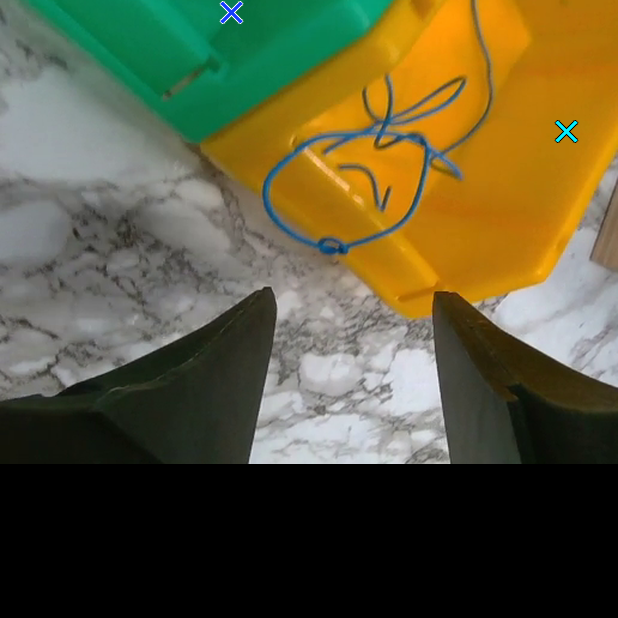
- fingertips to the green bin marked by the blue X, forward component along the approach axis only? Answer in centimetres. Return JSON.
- {"result_cm": 8.3}
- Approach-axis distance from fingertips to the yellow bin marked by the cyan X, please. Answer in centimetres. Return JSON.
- {"result_cm": 9.1}
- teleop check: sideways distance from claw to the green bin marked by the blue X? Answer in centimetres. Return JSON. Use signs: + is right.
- {"right_cm": -4.4}
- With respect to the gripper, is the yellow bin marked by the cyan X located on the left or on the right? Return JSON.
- {"result": "right"}
